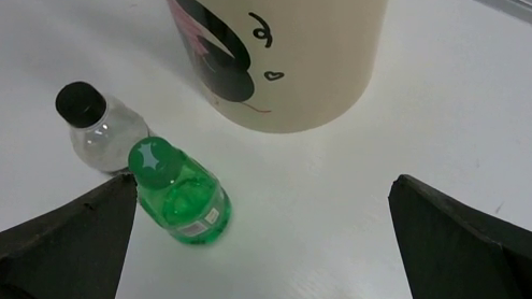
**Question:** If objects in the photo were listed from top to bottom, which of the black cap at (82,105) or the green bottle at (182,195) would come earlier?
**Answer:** the black cap

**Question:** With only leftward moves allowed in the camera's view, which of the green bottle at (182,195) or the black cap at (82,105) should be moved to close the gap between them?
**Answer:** the green bottle

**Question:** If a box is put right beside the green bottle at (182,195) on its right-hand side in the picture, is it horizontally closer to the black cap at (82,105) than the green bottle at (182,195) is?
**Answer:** no

